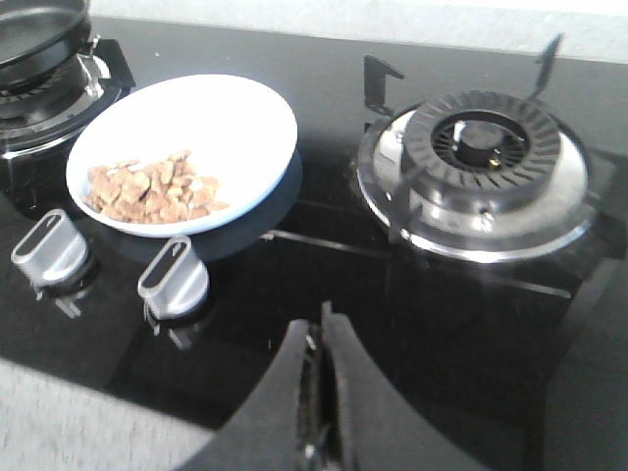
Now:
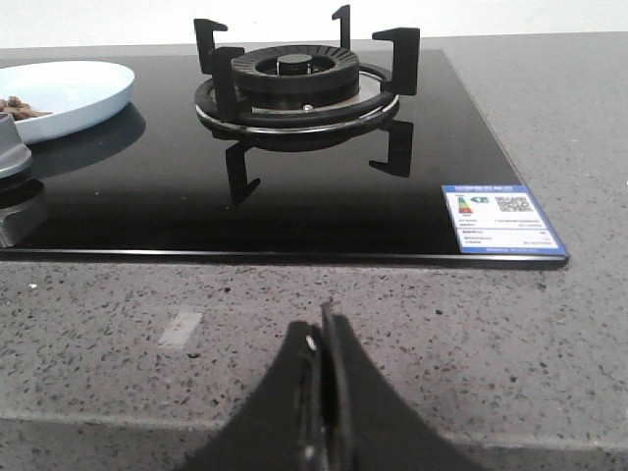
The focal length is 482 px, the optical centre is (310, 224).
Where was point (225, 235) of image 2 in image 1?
hidden
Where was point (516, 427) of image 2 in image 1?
out of view
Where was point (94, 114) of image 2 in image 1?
[259, 197]
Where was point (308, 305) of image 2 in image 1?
out of view
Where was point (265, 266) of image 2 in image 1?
out of view
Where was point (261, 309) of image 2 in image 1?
out of view
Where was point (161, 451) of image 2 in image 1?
out of view
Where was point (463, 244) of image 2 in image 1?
out of view
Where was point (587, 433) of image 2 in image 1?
out of view
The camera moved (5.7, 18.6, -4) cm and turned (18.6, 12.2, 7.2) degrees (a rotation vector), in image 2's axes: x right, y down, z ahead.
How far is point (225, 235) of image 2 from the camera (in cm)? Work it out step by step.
Same point in image 1: hidden, so can't triangulate
Depth by eye ≈ 24.7 cm
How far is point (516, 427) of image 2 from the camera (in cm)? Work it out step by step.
Same point in image 1: out of view, so can't triangulate
Depth by eye ≈ 15.5 cm
